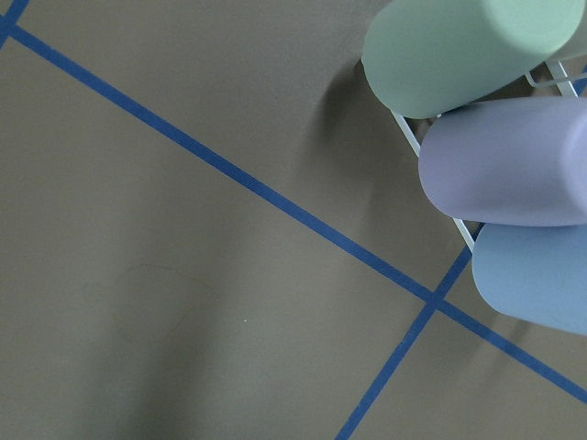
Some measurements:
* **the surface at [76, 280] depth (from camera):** 33.7 cm
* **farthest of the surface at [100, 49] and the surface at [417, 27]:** The surface at [100, 49]
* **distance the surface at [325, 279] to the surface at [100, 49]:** 25.1 cm
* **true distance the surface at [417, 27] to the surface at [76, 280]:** 30.3 cm
